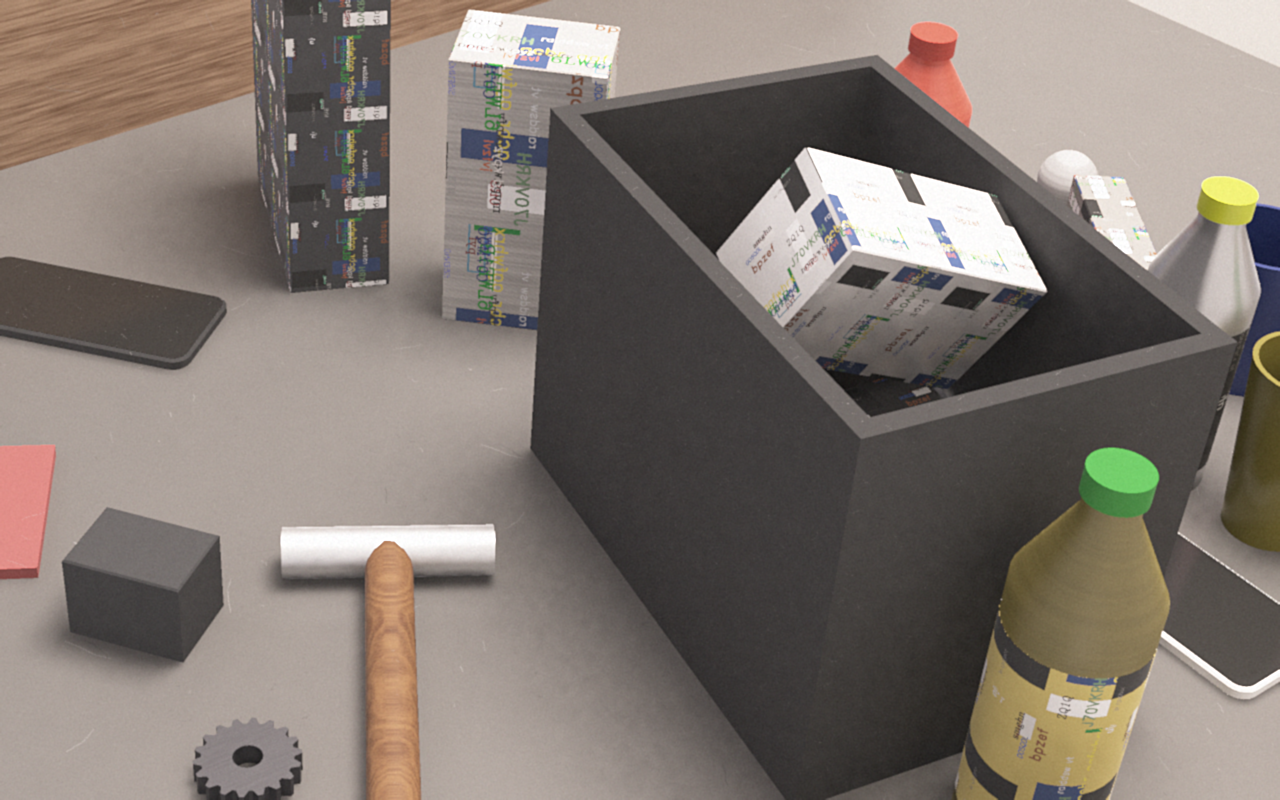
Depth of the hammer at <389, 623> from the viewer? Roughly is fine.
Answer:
around 970 millimetres
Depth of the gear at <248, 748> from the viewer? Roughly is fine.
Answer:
around 917 millimetres
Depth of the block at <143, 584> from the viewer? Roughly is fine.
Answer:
around 948 millimetres
